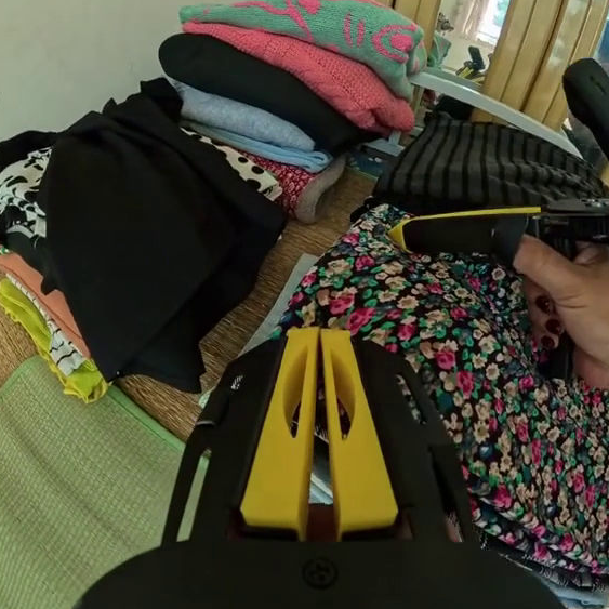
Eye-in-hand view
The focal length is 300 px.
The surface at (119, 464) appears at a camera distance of 29.0 cm.
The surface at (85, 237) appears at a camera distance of 23.8 cm.
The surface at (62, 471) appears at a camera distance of 27.1 cm.
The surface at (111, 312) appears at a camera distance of 23.4 cm.
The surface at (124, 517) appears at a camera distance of 25.3 cm.
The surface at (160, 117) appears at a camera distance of 35.8 cm.
